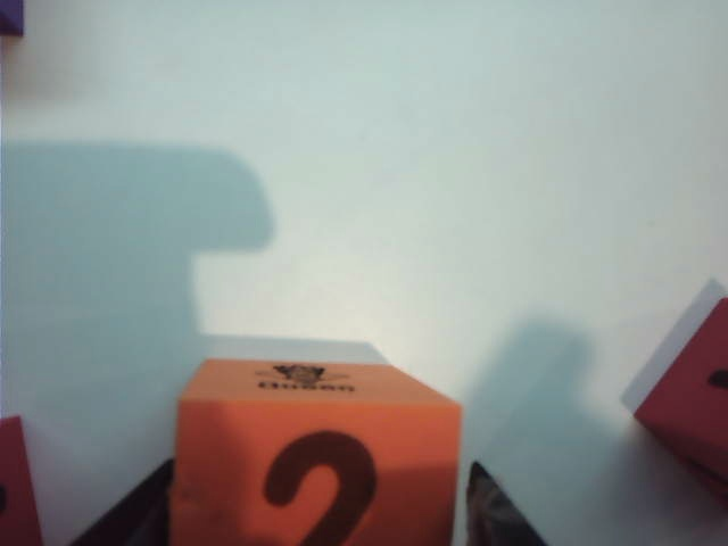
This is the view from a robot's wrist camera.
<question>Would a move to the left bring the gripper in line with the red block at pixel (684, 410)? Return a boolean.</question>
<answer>false</answer>
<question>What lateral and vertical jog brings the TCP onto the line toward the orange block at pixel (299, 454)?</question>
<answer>For a straight-on approach to the orange block at pixel (299, 454), shift the end effector 0.3 cm left and 1.1 cm up.</answer>
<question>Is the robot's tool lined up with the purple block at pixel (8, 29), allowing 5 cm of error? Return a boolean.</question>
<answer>false</answer>
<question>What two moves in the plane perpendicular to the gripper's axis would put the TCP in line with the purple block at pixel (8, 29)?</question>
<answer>Aligning the claw with the purple block at pixel (8, 29) in the gripper's own frame takes 8.0 cm left and 7.1 cm up.</answer>
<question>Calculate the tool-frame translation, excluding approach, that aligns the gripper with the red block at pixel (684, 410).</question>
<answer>The sideways and vertical offset from the gripper's axis to the red block at pixel (684, 410) is 9.7 cm right and 2.6 cm down.</answer>
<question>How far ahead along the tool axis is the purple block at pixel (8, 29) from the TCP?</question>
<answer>In the gripper's forward direction, the gap from the tips to the purple block at pixel (8, 29) measures 7.2 cm.</answer>
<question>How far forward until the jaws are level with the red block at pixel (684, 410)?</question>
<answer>The fingertips would come level with the red block at pixel (684, 410) after a forward move of 4.7 cm.</answer>
